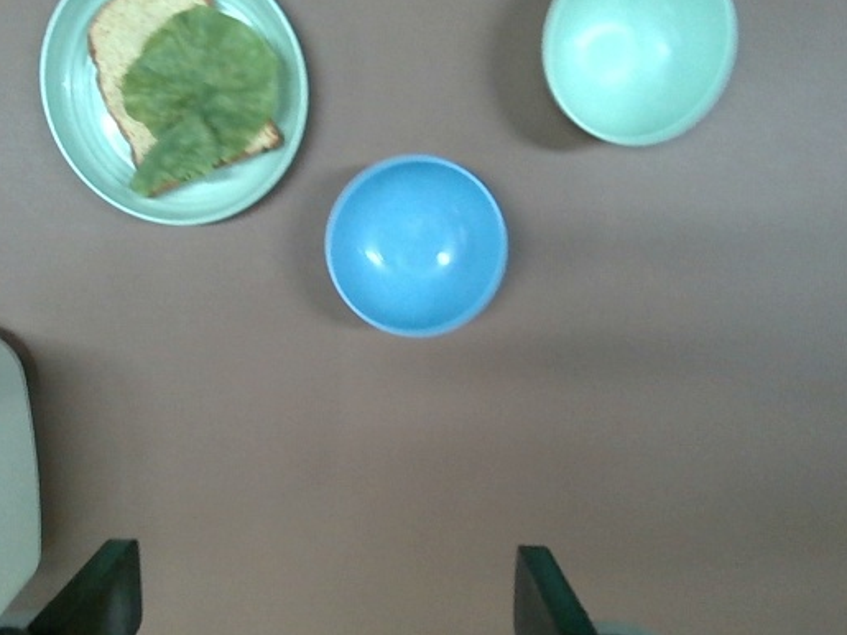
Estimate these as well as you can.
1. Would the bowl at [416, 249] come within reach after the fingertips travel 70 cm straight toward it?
Yes.
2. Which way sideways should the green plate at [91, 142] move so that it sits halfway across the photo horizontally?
Right.
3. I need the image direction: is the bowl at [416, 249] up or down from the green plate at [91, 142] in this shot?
Down.
